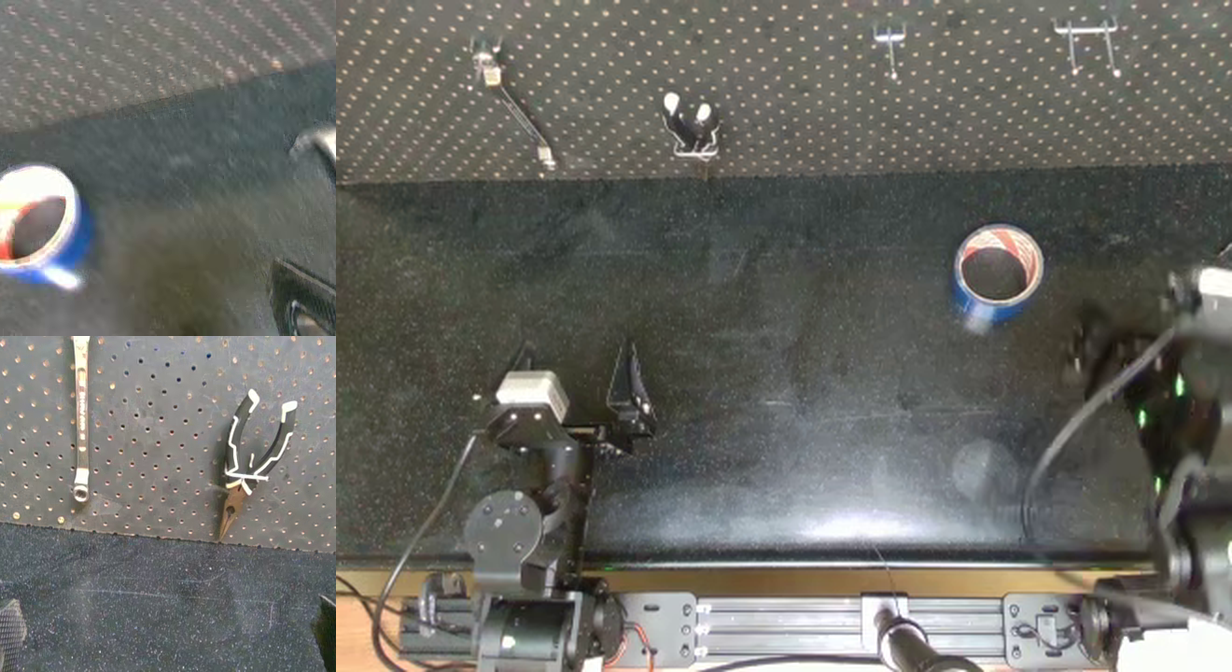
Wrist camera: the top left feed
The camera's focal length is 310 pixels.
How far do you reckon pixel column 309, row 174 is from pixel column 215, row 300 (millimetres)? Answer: Just about 141 millimetres.
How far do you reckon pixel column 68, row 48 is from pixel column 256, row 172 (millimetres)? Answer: Just about 211 millimetres.
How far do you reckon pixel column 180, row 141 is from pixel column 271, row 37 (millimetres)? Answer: Just about 141 millimetres.
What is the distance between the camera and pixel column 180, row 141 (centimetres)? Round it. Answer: The camera is 32 centimetres from pixel column 180, row 141.
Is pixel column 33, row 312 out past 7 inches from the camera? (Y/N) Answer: Y.
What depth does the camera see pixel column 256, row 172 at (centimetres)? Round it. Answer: Its depth is about 29 centimetres.
